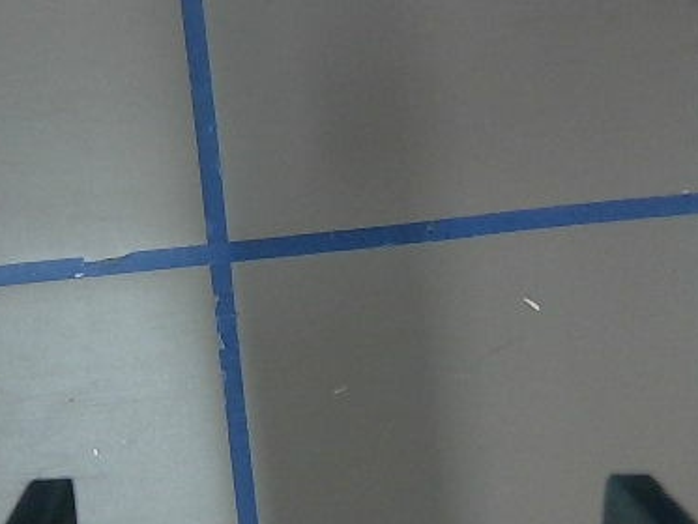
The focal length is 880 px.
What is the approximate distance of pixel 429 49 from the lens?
404 mm

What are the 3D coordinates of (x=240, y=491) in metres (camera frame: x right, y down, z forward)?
(-0.054, 0.114, 0.432)

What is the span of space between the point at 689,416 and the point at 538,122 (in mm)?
168

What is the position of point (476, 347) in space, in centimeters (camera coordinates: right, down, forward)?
(6.1, 4.2, 43.2)

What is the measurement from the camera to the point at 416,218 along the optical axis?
417 mm

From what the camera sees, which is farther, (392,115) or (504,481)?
(504,481)

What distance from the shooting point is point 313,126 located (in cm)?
40.4

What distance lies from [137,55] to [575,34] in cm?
19.9

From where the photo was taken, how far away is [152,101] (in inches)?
15.52

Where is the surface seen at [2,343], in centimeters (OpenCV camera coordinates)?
(-16.5, 3.9, 40.6)

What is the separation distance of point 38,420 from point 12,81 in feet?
0.529

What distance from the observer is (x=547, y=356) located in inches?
17.19

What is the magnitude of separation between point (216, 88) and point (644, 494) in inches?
11.94

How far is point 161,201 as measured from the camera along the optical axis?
40.2 centimetres

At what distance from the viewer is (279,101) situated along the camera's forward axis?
40.1cm

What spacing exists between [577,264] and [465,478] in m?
0.119

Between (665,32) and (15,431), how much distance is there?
14.11 inches

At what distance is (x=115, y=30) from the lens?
0.387 metres

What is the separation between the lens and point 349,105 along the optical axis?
1.328 feet

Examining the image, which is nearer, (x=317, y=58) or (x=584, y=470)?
(x=317, y=58)

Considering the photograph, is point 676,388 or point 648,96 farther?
point 676,388
